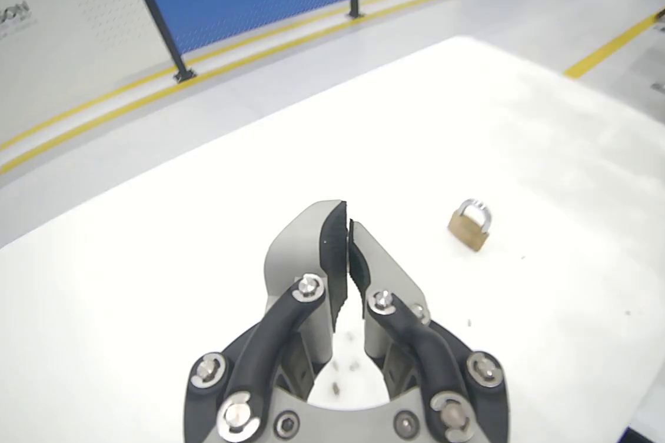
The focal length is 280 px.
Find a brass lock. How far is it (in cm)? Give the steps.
Pixel: (470, 226)
Edges: (455, 210), (488, 234)
Size in pixels = sqrt((488 - 455)**2 + (234 - 210)**2) = 41 px
True size ~ 4.3 cm
Depth = focal length * true size / size in pixels = 280 * 4.3 / 41 = 29.4 cm
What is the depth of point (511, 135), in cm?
43.9
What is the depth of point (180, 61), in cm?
170.6
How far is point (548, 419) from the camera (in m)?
0.229
